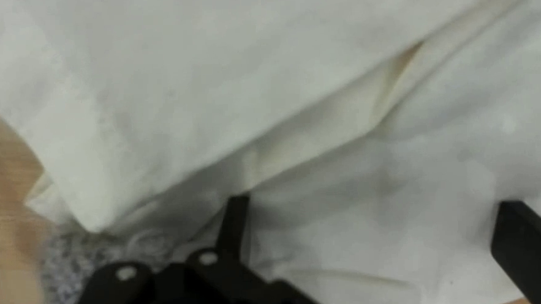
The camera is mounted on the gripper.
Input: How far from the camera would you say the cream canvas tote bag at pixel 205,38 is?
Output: Approx. 129 millimeters.
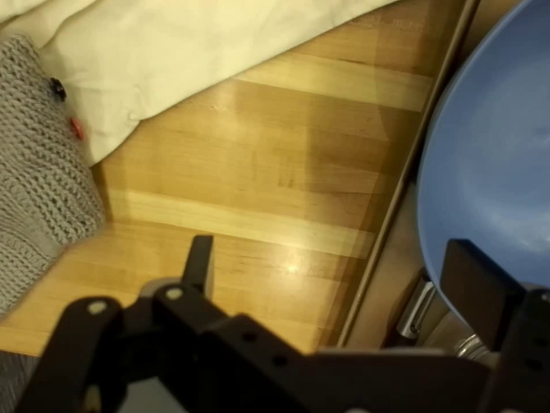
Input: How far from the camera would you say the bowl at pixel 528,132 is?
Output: Approx. 343 millimeters.
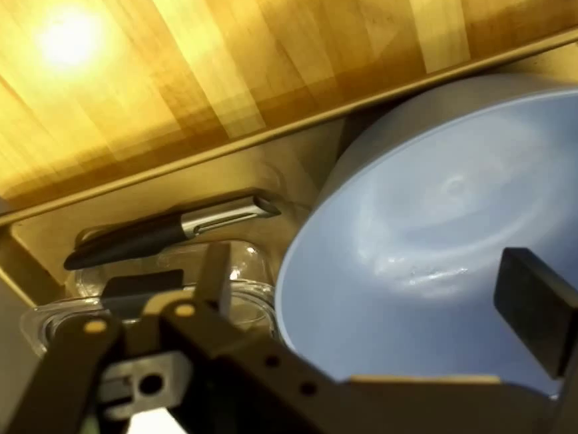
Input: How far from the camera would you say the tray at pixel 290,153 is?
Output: Approx. 344 millimeters.
